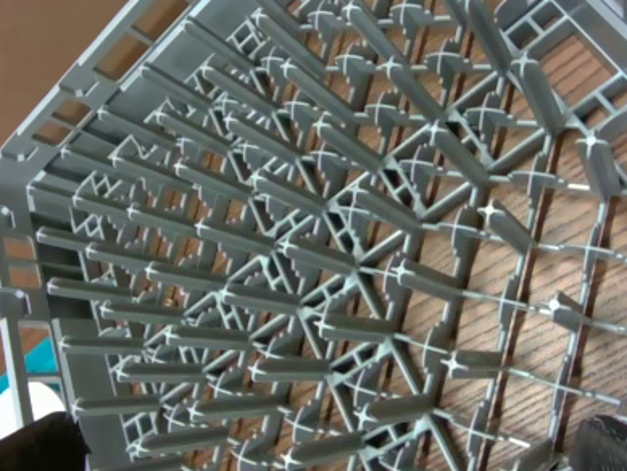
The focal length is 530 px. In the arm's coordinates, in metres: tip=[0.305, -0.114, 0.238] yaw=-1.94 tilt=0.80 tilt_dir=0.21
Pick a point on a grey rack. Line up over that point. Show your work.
Grey rack: at (191, 197)
Spot straight below the gripper: (535, 393)
Gap right in the picture ≈ -0.277 m
Gap up in the picture ≈ 0.161 m
Picture right, in the arm's axes = (cos(yaw), sin(yaw)) = (cos(-1.94), sin(-1.94)) = (-0.361, -0.933)
Picture up, in the arm's axes = (-sin(yaw), cos(yaw)) = (0.933, -0.361)
Move = gap right × picture right + gap up × picture up = -0.277 × (-0.361, -0.933) + 0.161 × (0.933, -0.361) = (0.250, 0.200) m
Goal = tip + move = (0.305, -0.114) + (0.250, 0.200) = (0.555, 0.086) m
Length of the move = √(0.250² + 0.200²) = 0.320 m
Lined up before moving (within 0.02 m)? 0.320 ≥ 0.02, so no
